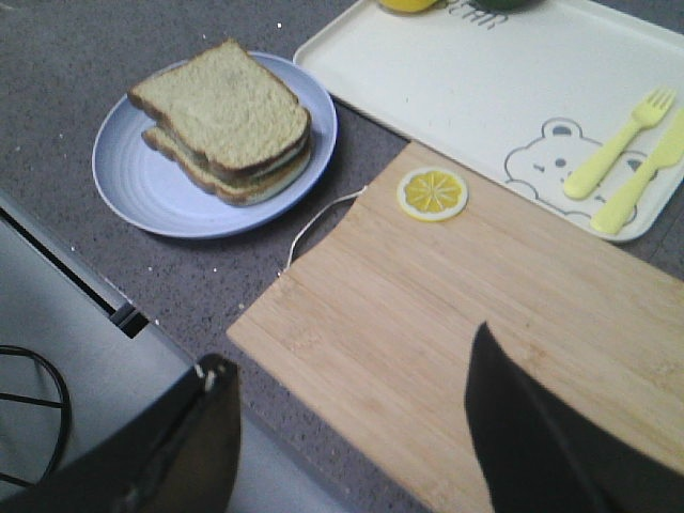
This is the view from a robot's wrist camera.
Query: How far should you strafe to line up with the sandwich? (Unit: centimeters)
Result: Looks like 9.5 cm to the left.
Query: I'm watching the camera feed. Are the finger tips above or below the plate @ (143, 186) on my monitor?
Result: The finger tips appear below the plate @ (143, 186) in the photo.
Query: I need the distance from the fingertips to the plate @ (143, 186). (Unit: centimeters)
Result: Close to 42.7 cm.
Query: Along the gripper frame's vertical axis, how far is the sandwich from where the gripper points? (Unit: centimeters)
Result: Shift 0.8 cm up to line up.
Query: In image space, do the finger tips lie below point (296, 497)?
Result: No.
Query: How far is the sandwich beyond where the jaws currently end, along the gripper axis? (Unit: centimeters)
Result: About 35.8 cm, forward only.
